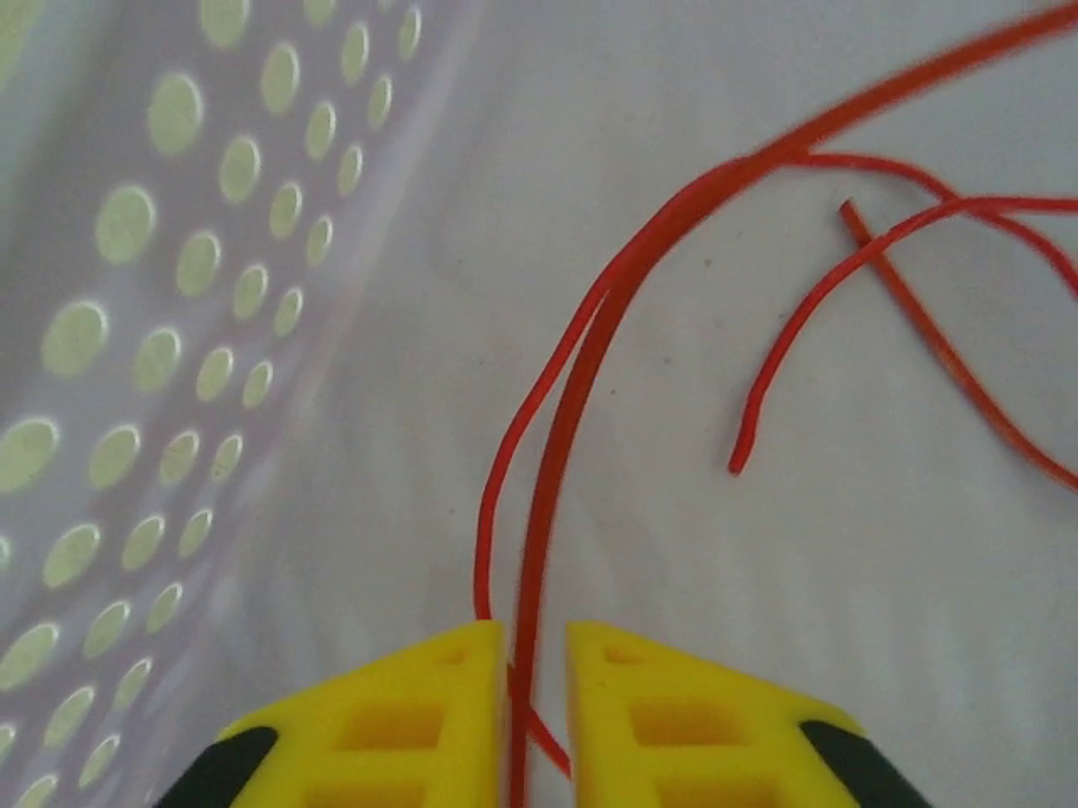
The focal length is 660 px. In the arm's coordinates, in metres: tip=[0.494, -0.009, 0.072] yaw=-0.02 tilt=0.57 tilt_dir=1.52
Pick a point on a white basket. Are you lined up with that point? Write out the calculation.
White basket: pixel (263, 531)
Where the gripper would land: (529, 599)
Gap right in the image ≈ -0.055 m
Gap up in the image ≈ 0.015 m
Image right, in the arm's axes = (cos(yaw), sin(yaw)) = (cos(-0.02), sin(-0.02)) = (1.000, -0.020)
Image up, in the arm's axes = (-sin(yaw), cos(yaw)) = (0.020, 1.000)
Move = gap right × image right + gap up × image up = -0.055 × (1.000, -0.020) + 0.015 × (0.020, 1.000) = (-0.055, 0.016) m
New position = tip + move = (0.494, -0.009) + (-0.055, 0.016) = (0.439, 0.007) m
Length of the move = √((-0.055)² + 0.016²) = 0.057 m
Lined up (within 0.02 m)? 0.057 ≥ 0.02, so no
